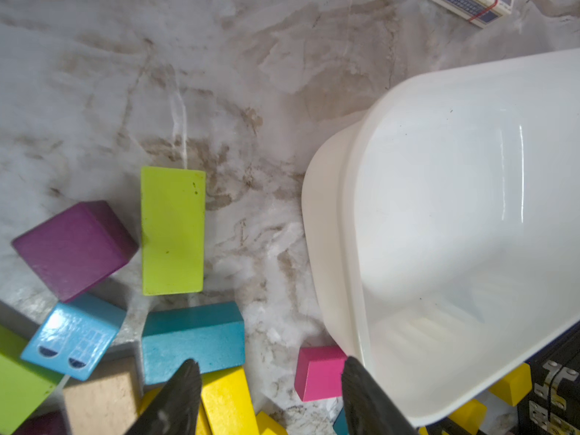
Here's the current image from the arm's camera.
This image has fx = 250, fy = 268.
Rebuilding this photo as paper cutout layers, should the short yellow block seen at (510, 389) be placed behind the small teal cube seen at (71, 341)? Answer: Yes.
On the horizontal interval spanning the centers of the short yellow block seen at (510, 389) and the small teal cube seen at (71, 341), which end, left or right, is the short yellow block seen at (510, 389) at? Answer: Right.
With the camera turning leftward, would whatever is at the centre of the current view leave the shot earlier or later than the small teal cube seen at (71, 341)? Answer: Earlier.
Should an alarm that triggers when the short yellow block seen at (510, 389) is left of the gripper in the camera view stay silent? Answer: Yes.
